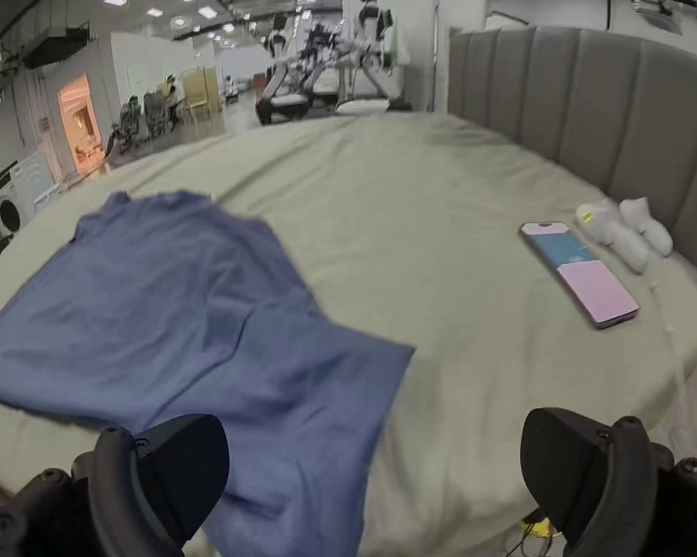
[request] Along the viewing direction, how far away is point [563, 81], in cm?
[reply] 39.9
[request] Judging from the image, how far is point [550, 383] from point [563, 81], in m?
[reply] 0.667
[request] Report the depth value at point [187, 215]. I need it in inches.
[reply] 14.5
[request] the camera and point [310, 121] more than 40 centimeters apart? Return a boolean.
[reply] true
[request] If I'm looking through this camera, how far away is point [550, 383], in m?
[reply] 0.158
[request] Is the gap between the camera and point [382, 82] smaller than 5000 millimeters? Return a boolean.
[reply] true
